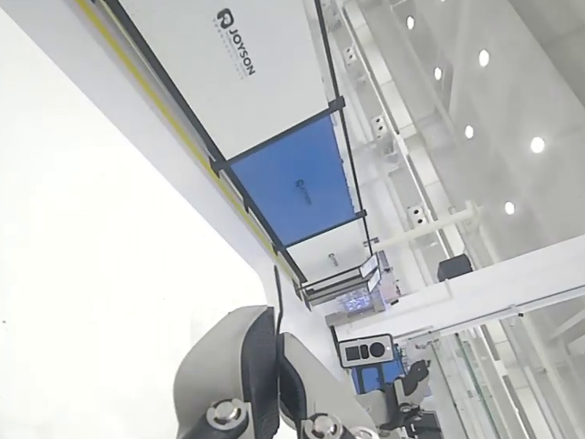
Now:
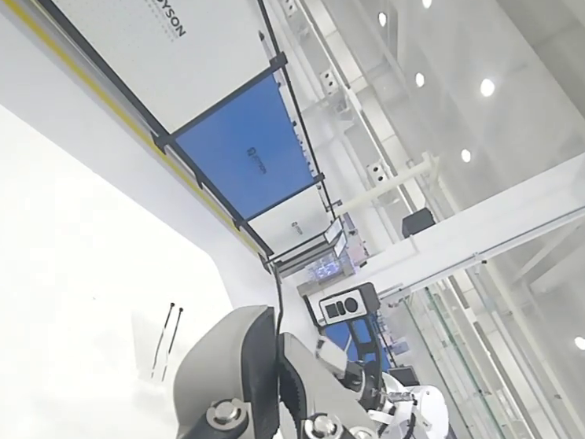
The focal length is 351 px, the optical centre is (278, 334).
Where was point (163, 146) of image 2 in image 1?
[218, 170]
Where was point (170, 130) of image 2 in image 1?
[226, 156]
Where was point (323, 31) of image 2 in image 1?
[379, 79]
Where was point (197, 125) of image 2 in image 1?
[253, 154]
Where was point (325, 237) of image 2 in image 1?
[360, 271]
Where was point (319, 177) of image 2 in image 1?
[361, 213]
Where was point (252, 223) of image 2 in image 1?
[290, 249]
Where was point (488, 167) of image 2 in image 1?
[532, 222]
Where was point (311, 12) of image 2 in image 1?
[370, 62]
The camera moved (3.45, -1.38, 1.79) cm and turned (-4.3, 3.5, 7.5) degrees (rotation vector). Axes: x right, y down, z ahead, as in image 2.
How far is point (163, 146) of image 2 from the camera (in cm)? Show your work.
Match in image 1: (218, 170)
Lens distortion: small
With the camera's turn undone = (218, 170) rotated by (4.3, -3.5, -7.5) degrees = (169, 145)
Parallax in x = 169 - 163 = 6 px, too small to triangulate
Depth ≈ 246.3 cm
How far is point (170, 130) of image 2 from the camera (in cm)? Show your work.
Match in image 1: (226, 156)
Lens distortion: small
With the camera's turn undone = (226, 156) rotated by (4.3, -3.5, -7.5) degrees = (175, 129)
Parallax in x = 175 - 170 = 5 px, too small to triangulate
Depth ≈ 239.4 cm
